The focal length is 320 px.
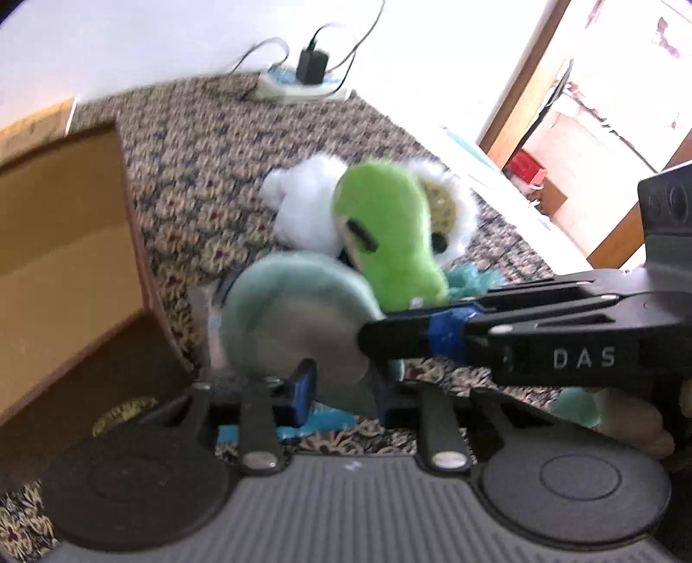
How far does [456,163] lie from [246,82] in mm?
569

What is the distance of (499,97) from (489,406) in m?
1.520

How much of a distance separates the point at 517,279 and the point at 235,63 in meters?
0.685

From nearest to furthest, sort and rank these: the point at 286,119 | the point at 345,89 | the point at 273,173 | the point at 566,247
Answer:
the point at 273,173, the point at 286,119, the point at 345,89, the point at 566,247

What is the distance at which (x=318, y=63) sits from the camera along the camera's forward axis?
1.485ft

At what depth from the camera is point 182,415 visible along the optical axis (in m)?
0.078

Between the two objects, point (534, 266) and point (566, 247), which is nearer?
point (534, 266)

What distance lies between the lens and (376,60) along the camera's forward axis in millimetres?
734

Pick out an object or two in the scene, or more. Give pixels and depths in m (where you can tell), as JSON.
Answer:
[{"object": "power strip", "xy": [284, 88], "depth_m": 0.467}, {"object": "white fluffy toy", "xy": [303, 208], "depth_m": 0.265}, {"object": "brown cardboard box", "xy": [65, 269]}, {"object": "green plush toy", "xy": [385, 234], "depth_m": 0.229}]

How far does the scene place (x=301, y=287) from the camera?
0.488 ft

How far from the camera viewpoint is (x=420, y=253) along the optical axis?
239mm

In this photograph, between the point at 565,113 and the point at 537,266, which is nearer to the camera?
the point at 537,266

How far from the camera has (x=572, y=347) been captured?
0.253 feet

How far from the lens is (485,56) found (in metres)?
0.904

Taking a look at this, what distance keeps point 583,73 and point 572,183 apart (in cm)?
91.6

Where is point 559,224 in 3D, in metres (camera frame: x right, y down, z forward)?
(1.708, -0.534, 2.293)

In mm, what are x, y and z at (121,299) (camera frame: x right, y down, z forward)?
(-191, 9, 211)

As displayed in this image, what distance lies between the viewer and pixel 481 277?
26.1 cm
